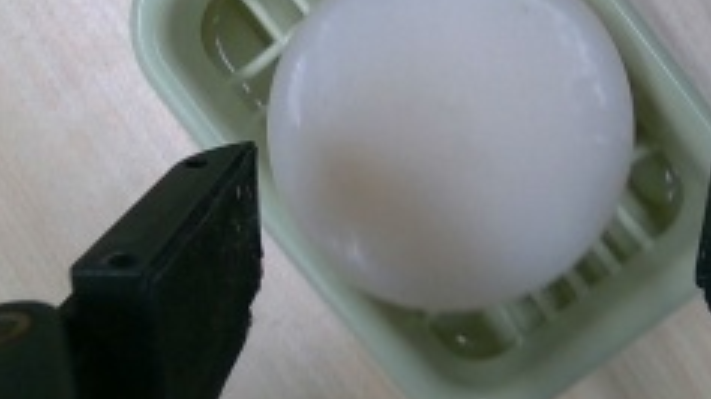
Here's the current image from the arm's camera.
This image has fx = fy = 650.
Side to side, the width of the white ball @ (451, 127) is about 6 cm.
